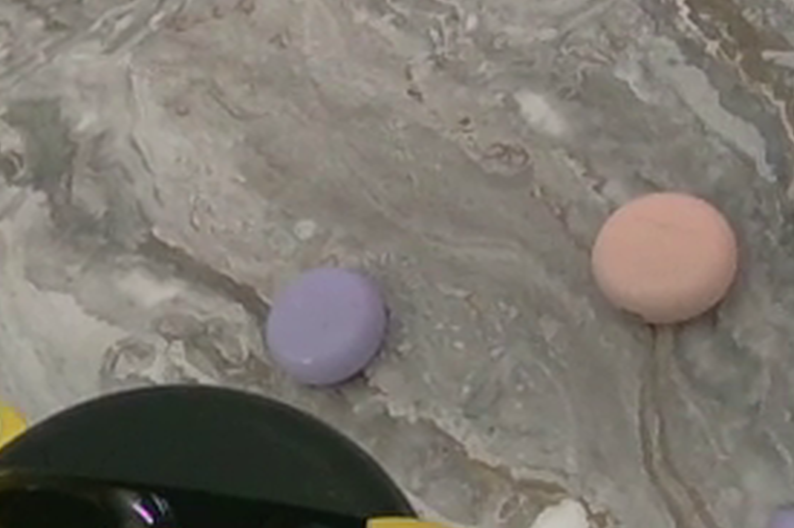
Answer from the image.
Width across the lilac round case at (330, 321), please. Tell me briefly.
4.9 centimeters wide.
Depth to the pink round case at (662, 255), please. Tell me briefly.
Looks like 39.4 centimeters.
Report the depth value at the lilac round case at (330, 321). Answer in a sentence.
It's 44.6 centimeters away.
